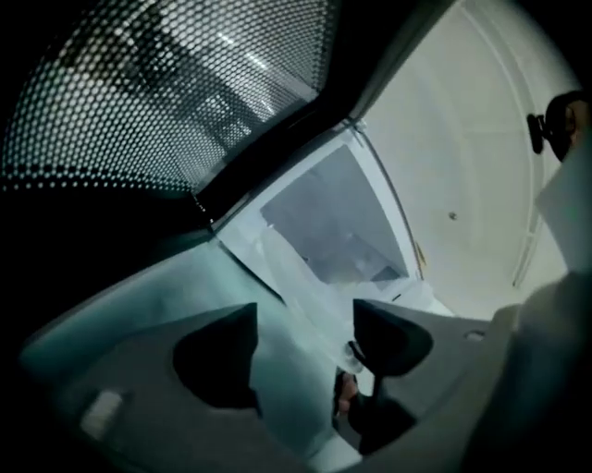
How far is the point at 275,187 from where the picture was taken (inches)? 6.1 in
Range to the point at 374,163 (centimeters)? 15.6 cm
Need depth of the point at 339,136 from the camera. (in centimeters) 14.0 cm
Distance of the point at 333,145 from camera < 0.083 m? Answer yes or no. no
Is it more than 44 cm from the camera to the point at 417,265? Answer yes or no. no
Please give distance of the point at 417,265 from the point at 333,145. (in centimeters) 26.4 cm
